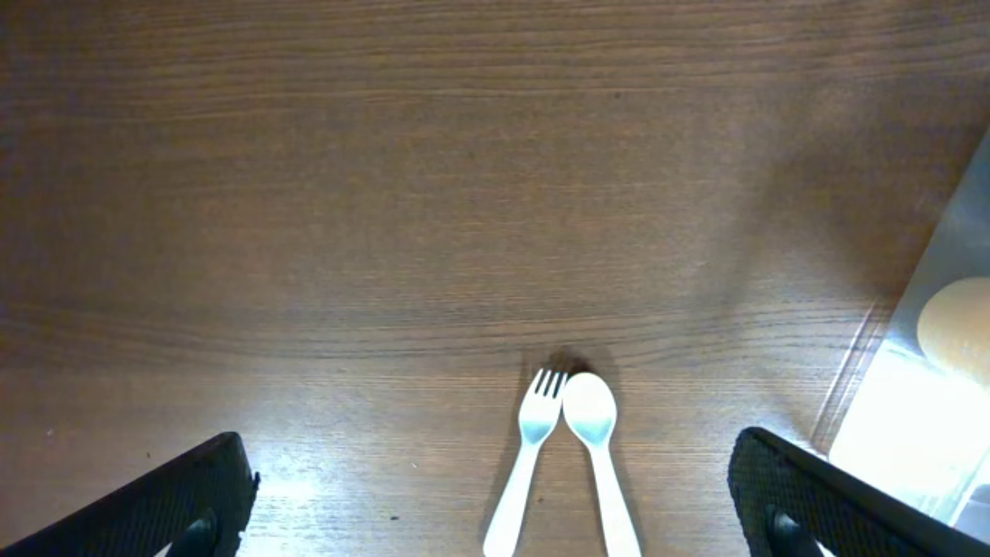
The separation between the fingertips and the fork located at x=545, y=393 measures 241 millimetres.
